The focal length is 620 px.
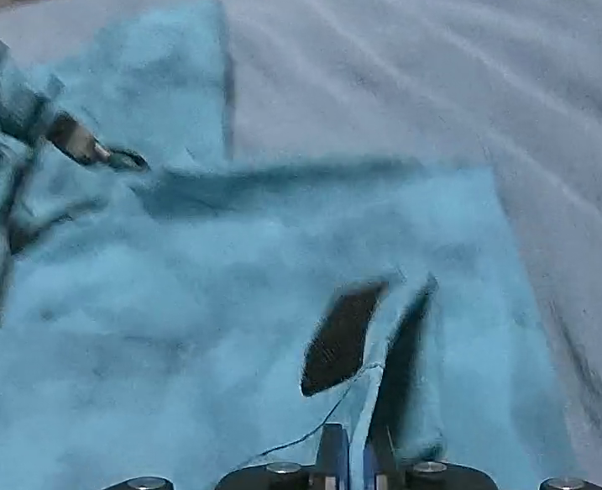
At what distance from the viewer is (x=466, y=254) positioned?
314 mm

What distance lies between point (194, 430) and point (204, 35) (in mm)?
374

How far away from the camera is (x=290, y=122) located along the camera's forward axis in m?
0.484

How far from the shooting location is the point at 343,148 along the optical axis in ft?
1.448

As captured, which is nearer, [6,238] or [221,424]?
[221,424]

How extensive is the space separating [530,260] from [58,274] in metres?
0.277

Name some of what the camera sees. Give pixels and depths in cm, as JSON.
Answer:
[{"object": "hoodie", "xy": [95, 309], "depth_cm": 34.7}]

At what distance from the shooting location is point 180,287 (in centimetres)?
34.6

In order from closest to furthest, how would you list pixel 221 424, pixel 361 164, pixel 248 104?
pixel 221 424 → pixel 361 164 → pixel 248 104

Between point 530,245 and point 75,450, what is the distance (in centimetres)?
24.9

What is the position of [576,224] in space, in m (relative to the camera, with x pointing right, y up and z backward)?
(0.148, 0.013, -0.324)

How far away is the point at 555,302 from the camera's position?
28.8cm

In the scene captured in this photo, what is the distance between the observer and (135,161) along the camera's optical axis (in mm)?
442

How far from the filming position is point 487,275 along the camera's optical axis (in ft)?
0.985

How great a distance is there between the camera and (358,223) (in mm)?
347

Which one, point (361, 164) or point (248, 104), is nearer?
point (361, 164)

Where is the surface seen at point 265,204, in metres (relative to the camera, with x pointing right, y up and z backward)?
(-0.021, 0.024, -0.382)

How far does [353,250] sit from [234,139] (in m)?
0.185
